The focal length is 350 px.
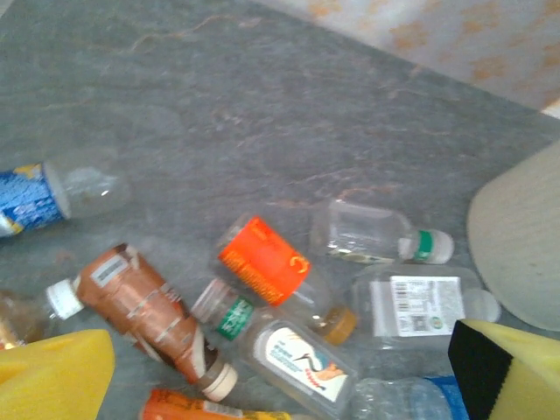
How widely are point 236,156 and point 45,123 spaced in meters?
0.212

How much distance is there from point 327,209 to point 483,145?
335 mm

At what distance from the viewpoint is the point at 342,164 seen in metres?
0.455

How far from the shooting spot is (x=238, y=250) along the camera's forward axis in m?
0.322

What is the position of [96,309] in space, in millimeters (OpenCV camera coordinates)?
(-150, 83, 286)

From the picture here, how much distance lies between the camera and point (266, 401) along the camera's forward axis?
33.5 centimetres

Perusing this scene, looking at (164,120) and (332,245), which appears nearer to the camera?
(332,245)

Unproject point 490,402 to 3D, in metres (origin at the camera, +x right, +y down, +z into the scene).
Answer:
(0.048, 0.043, 0.076)

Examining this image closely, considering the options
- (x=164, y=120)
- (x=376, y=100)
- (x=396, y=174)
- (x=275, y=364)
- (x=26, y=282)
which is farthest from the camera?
(x=376, y=100)

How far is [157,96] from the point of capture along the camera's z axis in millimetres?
420

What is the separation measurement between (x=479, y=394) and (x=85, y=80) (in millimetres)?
466

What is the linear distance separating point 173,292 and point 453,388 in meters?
0.283

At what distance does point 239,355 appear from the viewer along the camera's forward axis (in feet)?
1.119

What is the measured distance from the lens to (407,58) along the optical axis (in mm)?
557

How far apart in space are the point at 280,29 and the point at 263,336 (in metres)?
0.434

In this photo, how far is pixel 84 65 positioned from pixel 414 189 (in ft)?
1.471

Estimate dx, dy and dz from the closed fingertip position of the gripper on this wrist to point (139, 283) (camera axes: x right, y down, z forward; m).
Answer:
(-0.116, 0.027, 0.196)

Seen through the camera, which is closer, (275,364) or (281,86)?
(275,364)

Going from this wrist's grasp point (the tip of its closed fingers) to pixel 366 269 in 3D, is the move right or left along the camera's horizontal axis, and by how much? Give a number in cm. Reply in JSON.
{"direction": "right", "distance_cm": 9.6}

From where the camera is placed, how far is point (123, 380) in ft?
1.023

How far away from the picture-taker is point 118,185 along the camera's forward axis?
0.329m

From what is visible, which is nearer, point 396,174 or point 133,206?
point 133,206

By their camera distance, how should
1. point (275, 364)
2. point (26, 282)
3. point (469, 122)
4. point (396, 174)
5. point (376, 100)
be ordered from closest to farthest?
point (275, 364)
point (26, 282)
point (396, 174)
point (376, 100)
point (469, 122)

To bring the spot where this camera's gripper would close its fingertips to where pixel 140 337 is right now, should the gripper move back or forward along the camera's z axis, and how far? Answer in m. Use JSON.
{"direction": "forward", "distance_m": 0.190}

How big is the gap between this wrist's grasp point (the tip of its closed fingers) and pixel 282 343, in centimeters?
22.3

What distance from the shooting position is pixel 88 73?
40.6 centimetres

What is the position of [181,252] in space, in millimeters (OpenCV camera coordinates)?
(-100, 44, 364)
